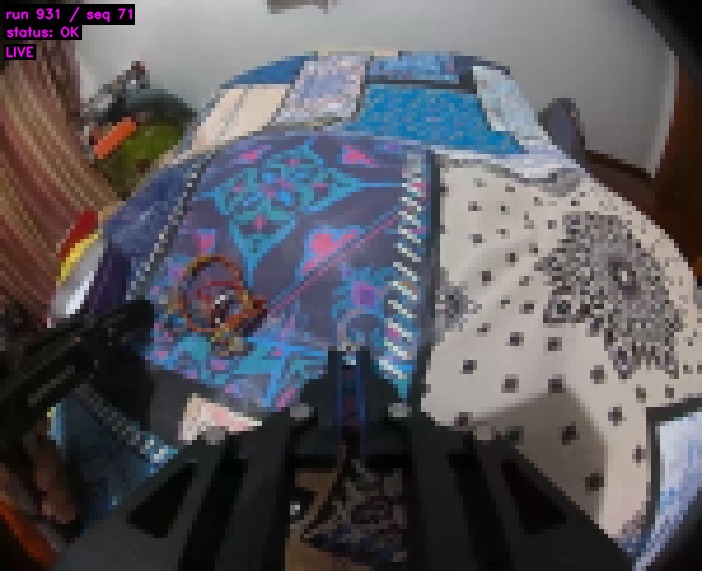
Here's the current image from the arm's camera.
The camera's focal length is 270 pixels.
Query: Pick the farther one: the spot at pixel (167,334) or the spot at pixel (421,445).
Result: spot at pixel (167,334)
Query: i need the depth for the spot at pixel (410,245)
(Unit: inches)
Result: 5.6
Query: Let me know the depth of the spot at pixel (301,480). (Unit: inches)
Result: 3.8
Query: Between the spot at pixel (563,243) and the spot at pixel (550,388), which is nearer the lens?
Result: spot at pixel (550,388)
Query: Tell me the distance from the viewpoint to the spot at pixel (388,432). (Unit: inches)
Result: 2.8
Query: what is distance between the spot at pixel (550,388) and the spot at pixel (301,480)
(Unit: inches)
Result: 4.2
